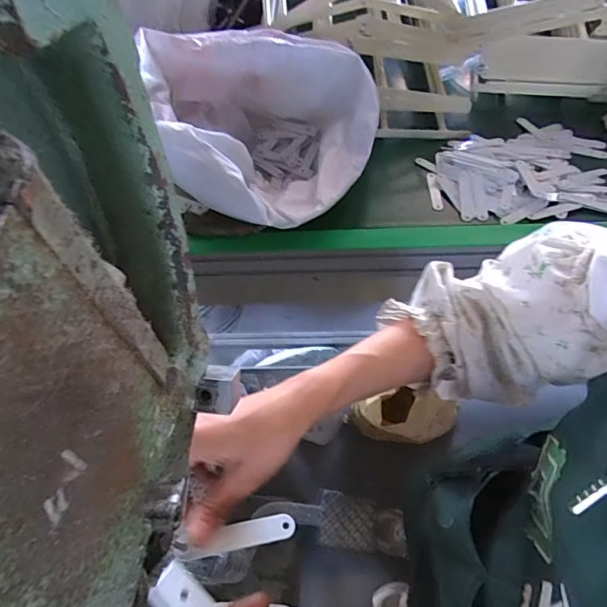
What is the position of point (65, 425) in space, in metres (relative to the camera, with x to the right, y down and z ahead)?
(-0.061, 0.031, 0.116)

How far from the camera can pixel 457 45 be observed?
0.824 m

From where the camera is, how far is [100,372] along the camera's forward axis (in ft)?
0.432

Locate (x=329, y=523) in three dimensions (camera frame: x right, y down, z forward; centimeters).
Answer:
(6.6, 56.0, 114.8)

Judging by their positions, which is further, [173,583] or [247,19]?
[247,19]

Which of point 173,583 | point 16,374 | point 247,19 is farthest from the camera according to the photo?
point 247,19

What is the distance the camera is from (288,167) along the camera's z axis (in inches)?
32.72

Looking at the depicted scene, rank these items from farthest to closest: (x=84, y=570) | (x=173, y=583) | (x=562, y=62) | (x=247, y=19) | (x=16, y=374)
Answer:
1. (x=247, y=19)
2. (x=562, y=62)
3. (x=173, y=583)
4. (x=84, y=570)
5. (x=16, y=374)

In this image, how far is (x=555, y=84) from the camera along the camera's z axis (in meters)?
0.872

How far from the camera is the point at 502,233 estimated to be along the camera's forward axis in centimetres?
72.2

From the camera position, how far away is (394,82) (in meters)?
1.245

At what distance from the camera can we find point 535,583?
11.36 inches

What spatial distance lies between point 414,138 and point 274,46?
1.053 ft

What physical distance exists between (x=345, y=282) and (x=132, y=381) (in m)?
0.693

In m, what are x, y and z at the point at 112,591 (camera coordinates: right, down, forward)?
(-0.060, 0.090, 0.141)

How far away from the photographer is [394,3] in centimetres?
81.7

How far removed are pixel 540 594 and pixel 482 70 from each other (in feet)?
2.896

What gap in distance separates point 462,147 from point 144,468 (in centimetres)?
81.2

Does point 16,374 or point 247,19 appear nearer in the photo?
point 16,374

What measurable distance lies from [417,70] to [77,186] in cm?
102.6

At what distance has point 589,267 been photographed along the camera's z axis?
0.930 feet

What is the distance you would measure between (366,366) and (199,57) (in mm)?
587
